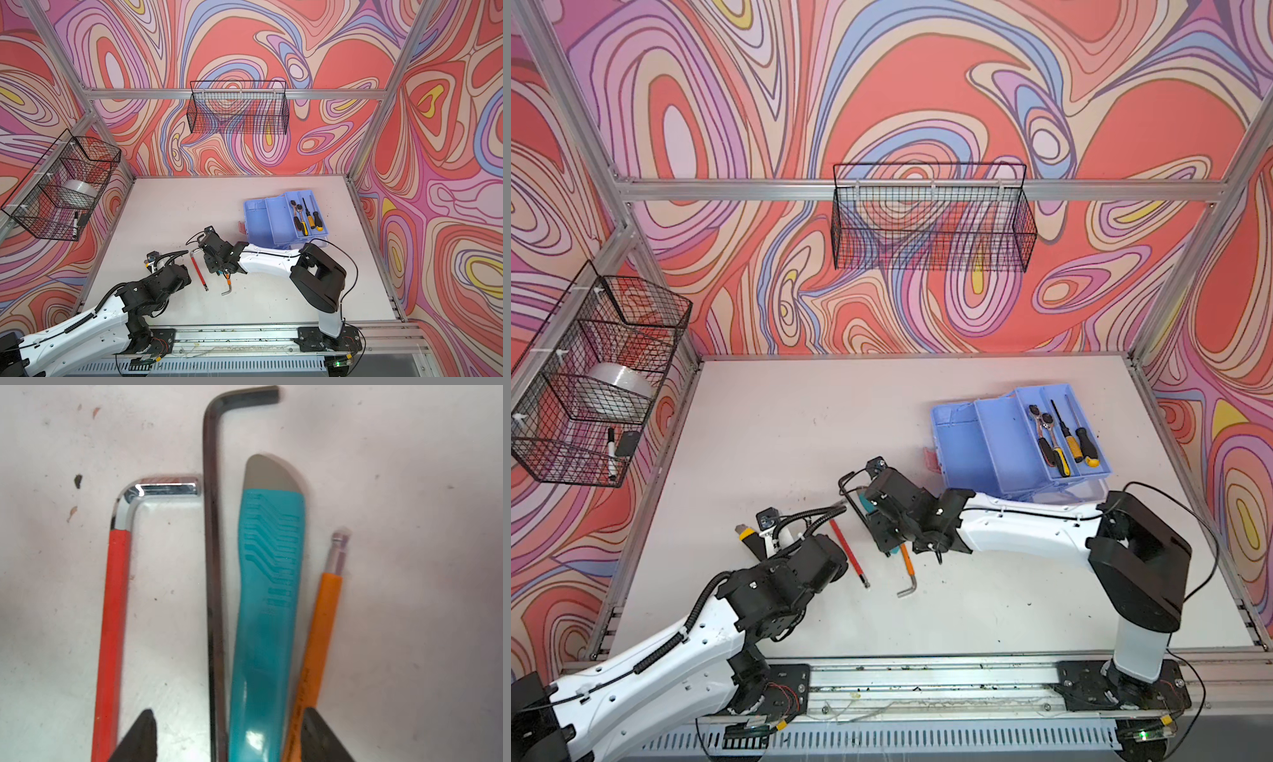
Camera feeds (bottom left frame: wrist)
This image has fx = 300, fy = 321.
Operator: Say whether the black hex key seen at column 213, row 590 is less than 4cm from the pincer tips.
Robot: no
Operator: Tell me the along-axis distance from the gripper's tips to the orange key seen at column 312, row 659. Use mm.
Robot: Approx. 45mm.
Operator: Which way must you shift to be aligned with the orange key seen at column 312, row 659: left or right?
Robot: I'd say right.
